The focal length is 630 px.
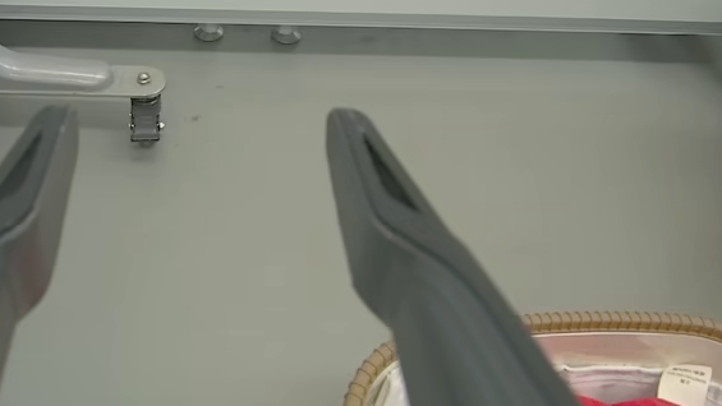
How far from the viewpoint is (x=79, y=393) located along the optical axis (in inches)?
19.20

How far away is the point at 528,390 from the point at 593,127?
0.782 m

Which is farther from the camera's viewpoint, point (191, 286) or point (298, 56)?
point (298, 56)

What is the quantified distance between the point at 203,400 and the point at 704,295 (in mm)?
469

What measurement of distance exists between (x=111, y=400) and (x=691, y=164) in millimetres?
664

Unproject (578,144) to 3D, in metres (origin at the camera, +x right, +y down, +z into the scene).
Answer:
(0.237, -0.070, 0.782)

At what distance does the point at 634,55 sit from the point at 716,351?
0.543 metres

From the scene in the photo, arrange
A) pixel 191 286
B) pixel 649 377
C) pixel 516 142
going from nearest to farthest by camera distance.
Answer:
pixel 649 377
pixel 191 286
pixel 516 142

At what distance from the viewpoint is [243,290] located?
0.577 m

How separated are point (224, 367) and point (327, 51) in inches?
17.20

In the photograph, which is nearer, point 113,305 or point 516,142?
point 113,305

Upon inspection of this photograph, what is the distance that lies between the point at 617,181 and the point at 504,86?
0.165 m

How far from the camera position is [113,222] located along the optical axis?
58.4 centimetres

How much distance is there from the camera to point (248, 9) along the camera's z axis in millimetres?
701

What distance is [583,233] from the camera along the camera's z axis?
2.309ft

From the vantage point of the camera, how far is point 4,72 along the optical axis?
54.3 cm

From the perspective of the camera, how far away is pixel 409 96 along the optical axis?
78.2cm

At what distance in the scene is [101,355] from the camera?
510 mm

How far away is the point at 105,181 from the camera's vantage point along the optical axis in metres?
0.611

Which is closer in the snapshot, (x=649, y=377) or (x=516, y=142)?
(x=649, y=377)

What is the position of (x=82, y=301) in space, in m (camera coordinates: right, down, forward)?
(-0.241, 0.092, 0.531)

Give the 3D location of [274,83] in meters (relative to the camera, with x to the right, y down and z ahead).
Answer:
(-0.100, -0.143, 0.752)

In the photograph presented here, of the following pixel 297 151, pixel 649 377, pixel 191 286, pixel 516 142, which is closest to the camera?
pixel 649 377
